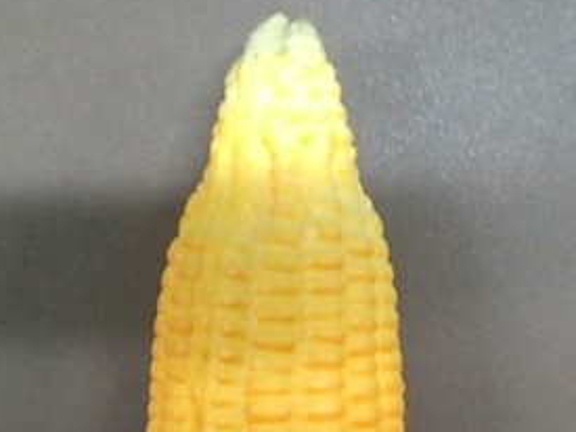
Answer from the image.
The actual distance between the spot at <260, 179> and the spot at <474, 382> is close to 57 mm.
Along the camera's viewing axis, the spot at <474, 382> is 150 mm out.
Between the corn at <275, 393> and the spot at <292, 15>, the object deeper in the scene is the spot at <292, 15>.
